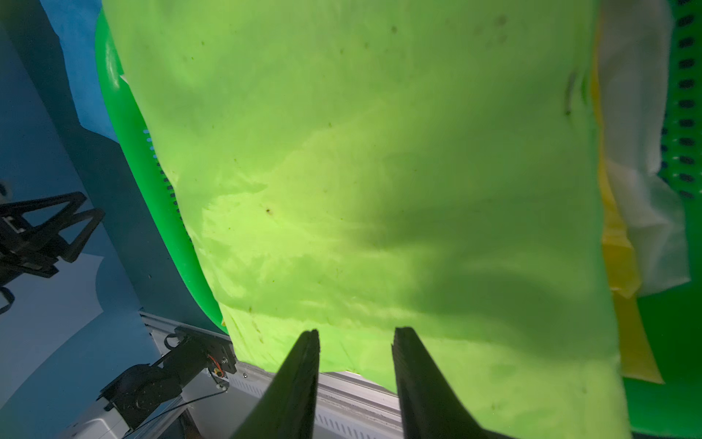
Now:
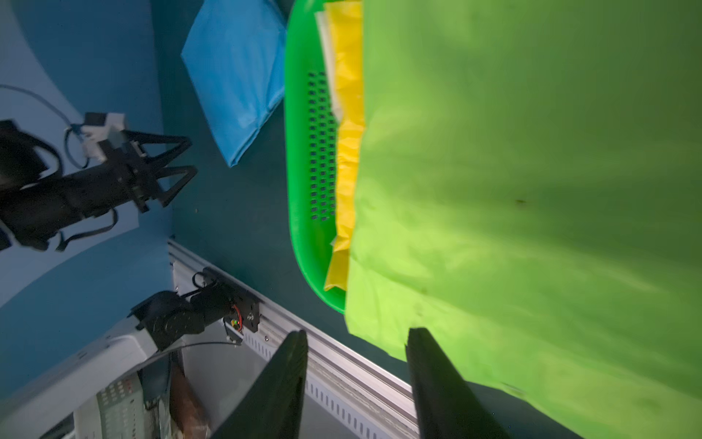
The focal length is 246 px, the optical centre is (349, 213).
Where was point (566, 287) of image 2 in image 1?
[328, 272]
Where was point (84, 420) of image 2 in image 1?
out of view
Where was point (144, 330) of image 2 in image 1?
[113, 410]
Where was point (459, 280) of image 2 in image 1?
[268, 291]
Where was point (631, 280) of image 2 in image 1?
[360, 251]
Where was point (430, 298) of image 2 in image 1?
[259, 313]
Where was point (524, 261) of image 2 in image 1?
[298, 259]
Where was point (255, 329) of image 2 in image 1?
[233, 370]
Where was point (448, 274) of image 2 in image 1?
[260, 288]
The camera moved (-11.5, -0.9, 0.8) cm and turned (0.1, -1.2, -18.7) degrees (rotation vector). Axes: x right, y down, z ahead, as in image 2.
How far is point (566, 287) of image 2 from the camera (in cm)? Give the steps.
In image 1: (328, 272)
Lens distortion: small
With the camera's turn undone = (328, 272) rotated by (-0.1, 1.2, 18.7) degrees = (315, 263)
Shift in x = 315 − 566 = -251 px
Pixels from centre = 315 − 349 = -34 px
Depth = (focal length × move right − pixels from centre × move ahead) ÷ shift = (246 × (-11.5) − (-34) × 0.8) ÷ (-251) = (-2829 − (-27.2)) ÷ (-251) = -2801.8 ÷ (-251) = 11.2 cm
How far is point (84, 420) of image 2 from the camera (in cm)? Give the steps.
In image 1: out of view, so can't triangulate
Estimated depth ≈ 56.3 cm
